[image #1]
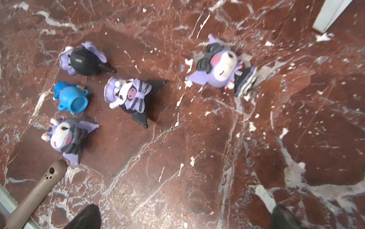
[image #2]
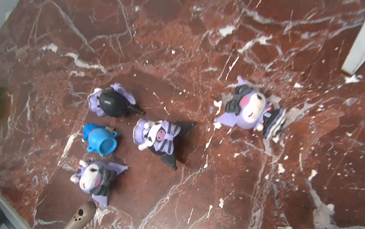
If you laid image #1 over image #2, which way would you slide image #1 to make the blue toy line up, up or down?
down
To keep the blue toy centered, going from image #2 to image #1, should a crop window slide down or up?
up
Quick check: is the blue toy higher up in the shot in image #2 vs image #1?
no
